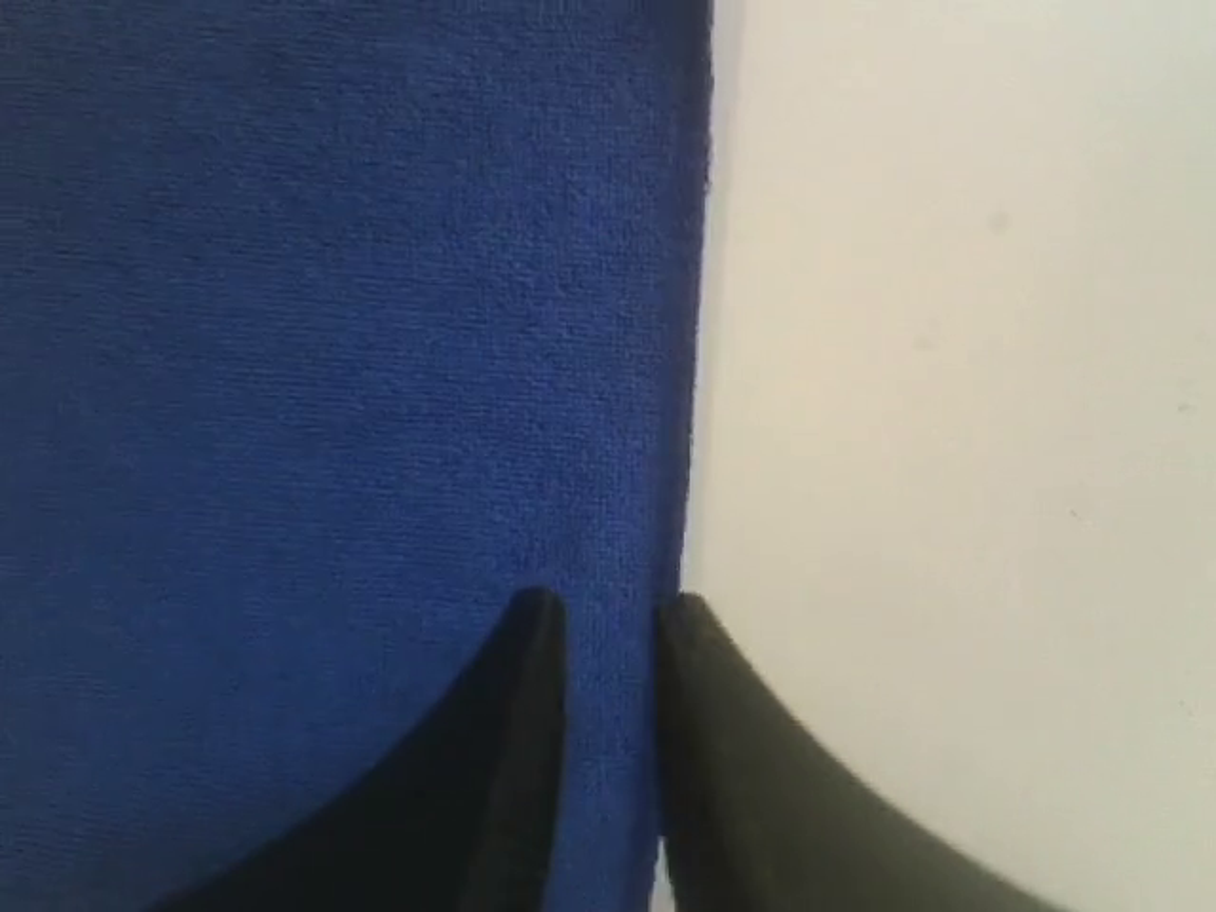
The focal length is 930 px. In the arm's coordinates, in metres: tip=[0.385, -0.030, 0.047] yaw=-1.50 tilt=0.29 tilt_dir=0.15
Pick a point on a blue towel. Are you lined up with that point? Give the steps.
Blue towel: pixel (348, 261)
Spot straight below the gripper: (603, 589)
Offset right in the image ≈ -0.043 m
Offset up in the image ≈ 0.053 m
Image right, in the arm's axes = (cos(yaw), sin(yaw)) = (cos(-1.50), sin(-1.50)) = (0.071, -0.997)
Image up, in the arm's axes = (-sin(yaw), cos(yaw)) = (0.997, 0.071)
Move = offset right × image right + offset up × image up = -0.043 × (0.071, -0.997) + 0.053 × (0.997, 0.071) = (0.050, 0.047) m
New position = tip + move = (0.385, -0.030) + (0.050, 0.047) = (0.435, 0.017) m
Distance to move = √(0.050² + 0.047²) = 0.069 m
Lined up (within 0.02 m)? 0.069 ≥ 0.02, so no
